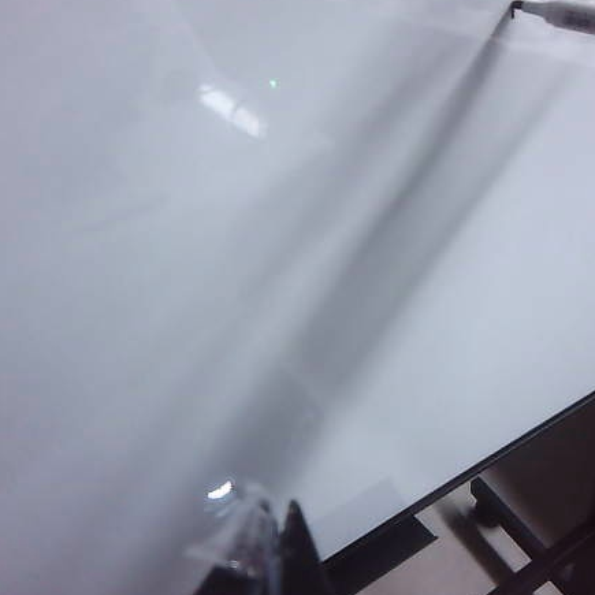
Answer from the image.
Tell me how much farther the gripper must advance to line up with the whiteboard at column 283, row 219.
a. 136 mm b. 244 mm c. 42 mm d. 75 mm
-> b
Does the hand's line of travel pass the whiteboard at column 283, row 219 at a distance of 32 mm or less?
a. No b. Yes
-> a
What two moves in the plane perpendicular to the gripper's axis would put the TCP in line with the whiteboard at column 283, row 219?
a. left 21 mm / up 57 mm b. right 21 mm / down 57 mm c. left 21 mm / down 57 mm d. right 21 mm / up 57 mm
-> c
